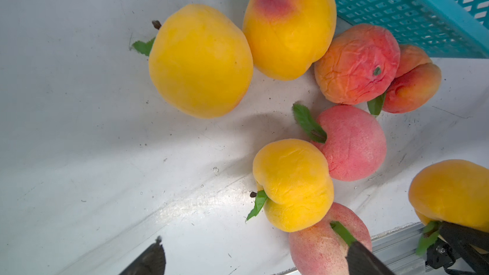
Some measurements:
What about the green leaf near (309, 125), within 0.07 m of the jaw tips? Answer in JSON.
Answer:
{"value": false}
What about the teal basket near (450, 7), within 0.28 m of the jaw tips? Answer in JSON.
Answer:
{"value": true}
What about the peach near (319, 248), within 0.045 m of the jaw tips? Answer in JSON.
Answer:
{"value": false}
